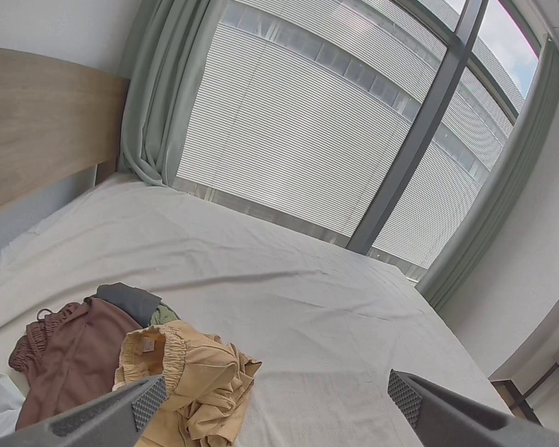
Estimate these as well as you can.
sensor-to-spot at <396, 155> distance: 1.520 m.
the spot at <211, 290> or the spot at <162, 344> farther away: The spot at <211, 290>.
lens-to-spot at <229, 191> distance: 1.391 m.
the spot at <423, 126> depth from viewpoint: 1.381 m.
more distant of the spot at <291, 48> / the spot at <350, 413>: The spot at <291, 48>.
